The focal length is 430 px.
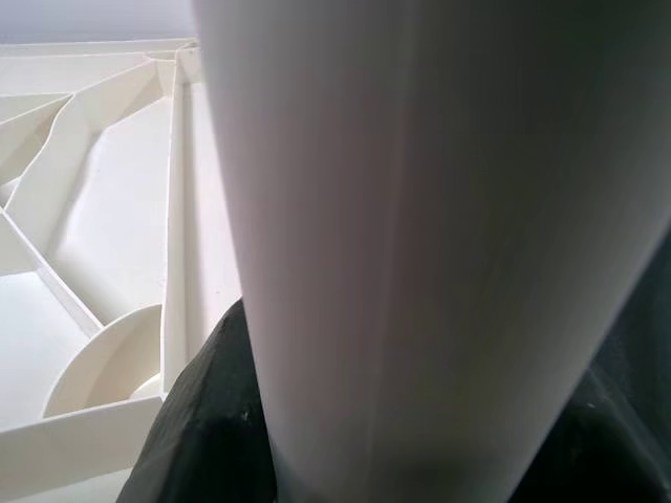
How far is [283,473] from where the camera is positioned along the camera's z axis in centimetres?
6.4

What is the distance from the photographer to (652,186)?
0.054m

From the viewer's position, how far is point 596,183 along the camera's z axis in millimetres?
50

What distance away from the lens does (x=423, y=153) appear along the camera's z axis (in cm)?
4.6

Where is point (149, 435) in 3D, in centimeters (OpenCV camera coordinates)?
(-2.6, 2.7, 6.0)

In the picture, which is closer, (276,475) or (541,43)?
(541,43)

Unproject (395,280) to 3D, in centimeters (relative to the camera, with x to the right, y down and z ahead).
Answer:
(0.8, 0.4, 5.2)

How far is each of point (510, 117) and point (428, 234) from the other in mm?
15

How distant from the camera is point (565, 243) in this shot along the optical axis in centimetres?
5.3

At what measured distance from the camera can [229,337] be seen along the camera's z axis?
0.067m

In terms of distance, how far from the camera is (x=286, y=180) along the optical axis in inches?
2.09

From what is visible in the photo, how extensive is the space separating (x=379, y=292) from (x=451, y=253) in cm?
1.0

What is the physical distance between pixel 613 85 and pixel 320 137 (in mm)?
31

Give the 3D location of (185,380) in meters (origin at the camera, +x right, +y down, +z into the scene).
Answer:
(-0.023, 0.020, 0.064)

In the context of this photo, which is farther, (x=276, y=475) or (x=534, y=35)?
(x=276, y=475)

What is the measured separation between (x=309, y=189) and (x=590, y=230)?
35mm

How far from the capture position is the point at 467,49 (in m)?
0.041

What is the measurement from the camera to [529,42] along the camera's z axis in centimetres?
4.1

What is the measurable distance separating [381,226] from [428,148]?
0.010 metres
